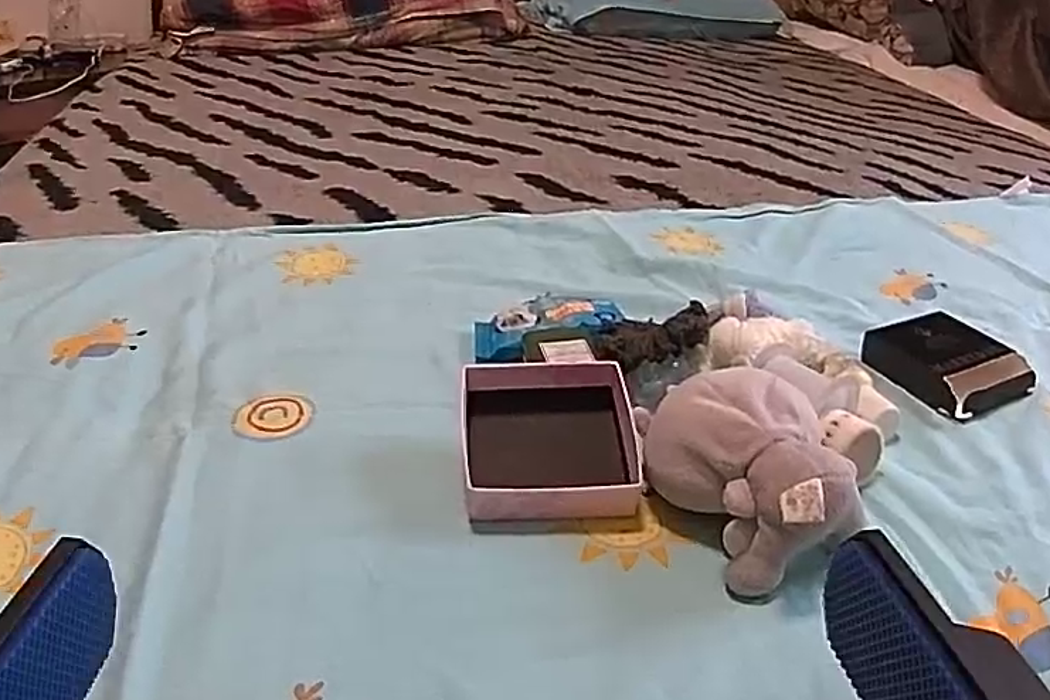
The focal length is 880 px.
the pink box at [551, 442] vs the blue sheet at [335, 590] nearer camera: blue sheet
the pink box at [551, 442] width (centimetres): 8.1
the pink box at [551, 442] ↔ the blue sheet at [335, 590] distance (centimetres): 12.2
